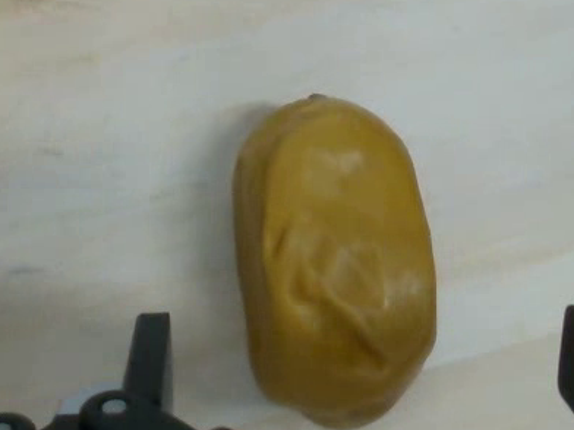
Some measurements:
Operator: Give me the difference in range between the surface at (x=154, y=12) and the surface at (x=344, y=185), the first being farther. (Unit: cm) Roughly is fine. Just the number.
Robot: 4
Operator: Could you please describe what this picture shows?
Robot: A smooth, yellow-brown, potato-like object rests on a pale, wood-look surface, with dark gripper parts visible at the edges of the picture.
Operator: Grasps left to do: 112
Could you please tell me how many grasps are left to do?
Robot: There are 112 grasps left to do.
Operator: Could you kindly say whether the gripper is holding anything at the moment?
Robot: No, the gripper is open and isn't holding anything.
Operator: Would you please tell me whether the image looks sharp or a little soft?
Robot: The image looks a little soft, with fine detail slightly blurred.
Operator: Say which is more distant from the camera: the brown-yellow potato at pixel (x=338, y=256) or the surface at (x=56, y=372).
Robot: surface at (x=56, y=372)
